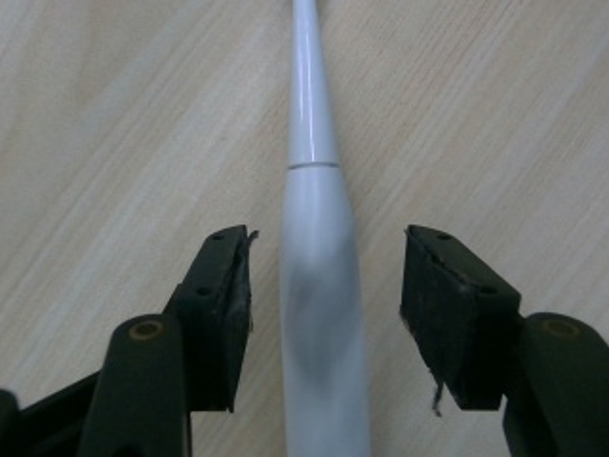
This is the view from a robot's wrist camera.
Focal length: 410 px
distance the point at 301,46 to the toothbrush at pixel 320,286: 3 inches
the point at 271,358 / the point at 566,92 distance: 5 inches
more remote of the point at 491,227 and the point at 195,324: the point at 491,227
the point at 491,227 → the point at 181,214 length: 4 inches
distant one of the toothbrush at pixel 320,286, the point at 181,214: the point at 181,214
